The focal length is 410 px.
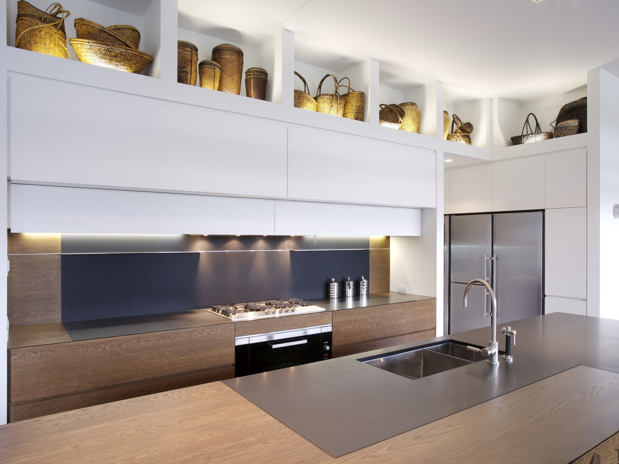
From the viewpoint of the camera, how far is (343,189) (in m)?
3.33

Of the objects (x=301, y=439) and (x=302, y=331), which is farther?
(x=302, y=331)

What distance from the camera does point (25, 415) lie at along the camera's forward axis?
6.86 feet

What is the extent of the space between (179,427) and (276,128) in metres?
2.20

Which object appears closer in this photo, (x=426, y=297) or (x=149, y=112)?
(x=149, y=112)

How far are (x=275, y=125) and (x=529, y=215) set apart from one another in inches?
111

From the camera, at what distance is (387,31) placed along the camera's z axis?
3.01m

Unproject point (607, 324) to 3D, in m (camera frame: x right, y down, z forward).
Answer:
(2.13, 0.66, 2.87)

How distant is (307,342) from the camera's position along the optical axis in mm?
3041

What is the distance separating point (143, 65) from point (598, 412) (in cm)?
287

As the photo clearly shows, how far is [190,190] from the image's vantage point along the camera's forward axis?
8.72 ft

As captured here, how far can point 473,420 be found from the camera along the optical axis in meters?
1.31

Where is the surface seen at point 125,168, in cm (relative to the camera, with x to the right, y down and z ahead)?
(-107, -37, 243)

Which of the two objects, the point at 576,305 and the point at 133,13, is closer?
the point at 133,13

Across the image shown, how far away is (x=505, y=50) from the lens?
3267 mm

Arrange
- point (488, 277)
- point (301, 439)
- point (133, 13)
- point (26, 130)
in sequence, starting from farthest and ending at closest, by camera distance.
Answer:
1. point (488, 277)
2. point (133, 13)
3. point (26, 130)
4. point (301, 439)

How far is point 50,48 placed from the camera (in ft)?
7.63

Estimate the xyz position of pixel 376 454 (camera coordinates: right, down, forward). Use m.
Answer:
(0.18, 0.60, 1.09)

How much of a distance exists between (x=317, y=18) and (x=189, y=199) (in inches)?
60.3

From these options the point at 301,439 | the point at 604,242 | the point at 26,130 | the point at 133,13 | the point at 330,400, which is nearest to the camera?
the point at 301,439

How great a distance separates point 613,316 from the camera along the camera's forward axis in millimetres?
3713

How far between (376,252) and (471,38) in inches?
84.2

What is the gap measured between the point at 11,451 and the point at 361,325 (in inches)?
101
